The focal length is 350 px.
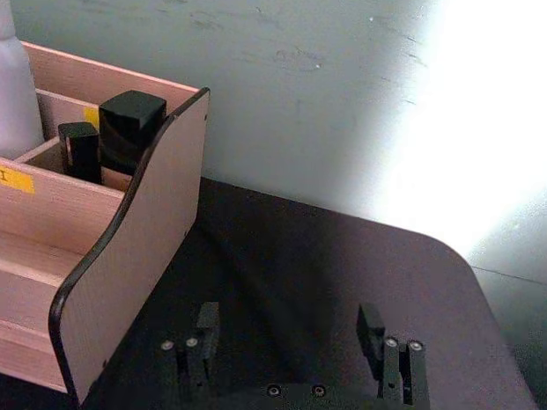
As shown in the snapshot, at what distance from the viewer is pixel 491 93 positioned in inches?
13.12

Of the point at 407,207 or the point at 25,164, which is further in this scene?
the point at 407,207

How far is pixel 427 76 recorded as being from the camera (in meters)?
0.333

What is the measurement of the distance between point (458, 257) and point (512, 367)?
0.127 metres

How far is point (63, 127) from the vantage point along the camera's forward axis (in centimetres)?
21.5

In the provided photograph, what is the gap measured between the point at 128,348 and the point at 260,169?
0.244 m

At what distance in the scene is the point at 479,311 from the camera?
331 mm

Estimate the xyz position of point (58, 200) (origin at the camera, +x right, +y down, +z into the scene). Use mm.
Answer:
(-131, -3, 210)

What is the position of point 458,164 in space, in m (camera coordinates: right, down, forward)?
(0.203, -0.045, 0.378)

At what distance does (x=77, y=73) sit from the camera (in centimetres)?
28.1

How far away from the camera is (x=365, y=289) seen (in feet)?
1.065

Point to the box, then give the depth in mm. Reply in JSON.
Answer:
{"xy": [143, 247], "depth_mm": 230}

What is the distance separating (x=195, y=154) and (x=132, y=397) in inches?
7.07

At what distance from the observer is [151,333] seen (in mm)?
248

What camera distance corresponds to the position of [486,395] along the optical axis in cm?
26.5

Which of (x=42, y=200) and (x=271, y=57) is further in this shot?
(x=271, y=57)

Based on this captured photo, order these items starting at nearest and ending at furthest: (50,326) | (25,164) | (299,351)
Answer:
(50,326)
(25,164)
(299,351)

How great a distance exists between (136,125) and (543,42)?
34.8 centimetres
